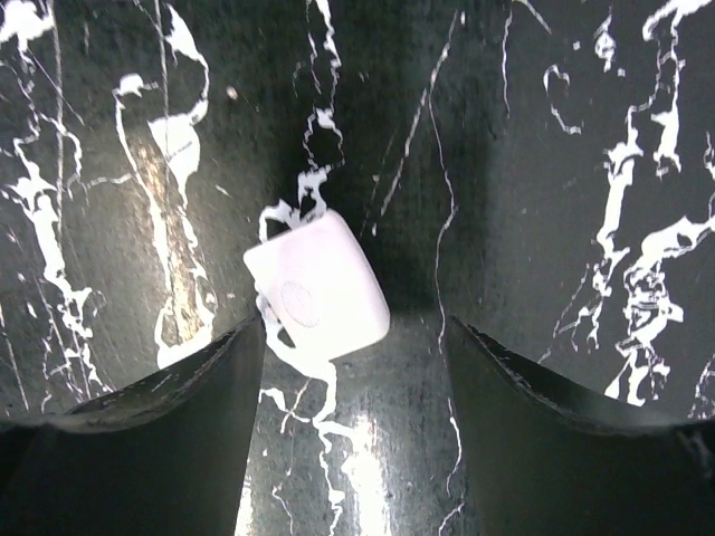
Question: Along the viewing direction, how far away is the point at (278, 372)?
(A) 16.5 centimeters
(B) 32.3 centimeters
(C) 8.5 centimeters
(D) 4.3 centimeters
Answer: A

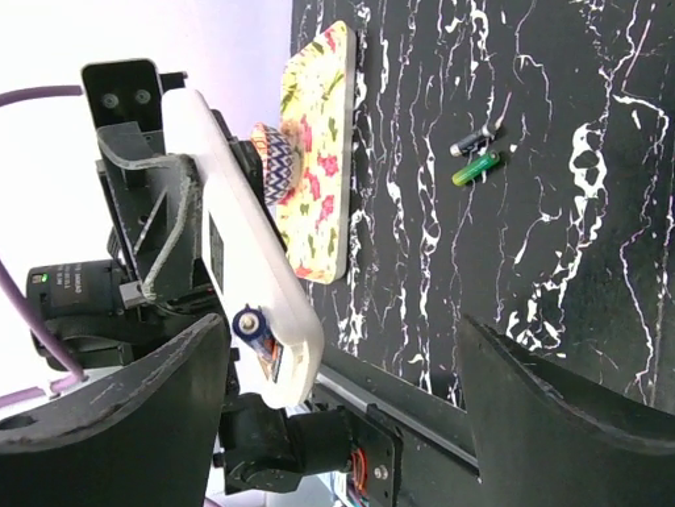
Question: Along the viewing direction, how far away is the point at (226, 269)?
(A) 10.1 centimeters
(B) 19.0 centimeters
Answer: B

